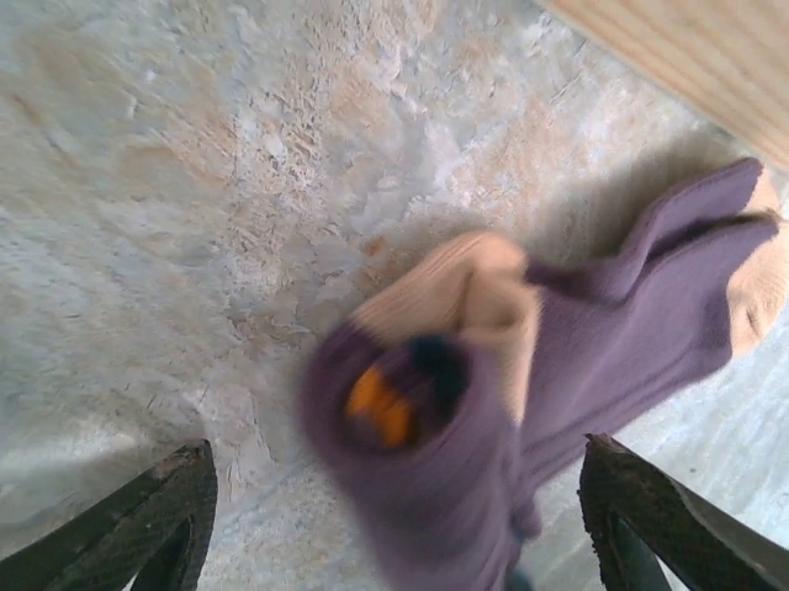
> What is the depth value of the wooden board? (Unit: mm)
110 mm
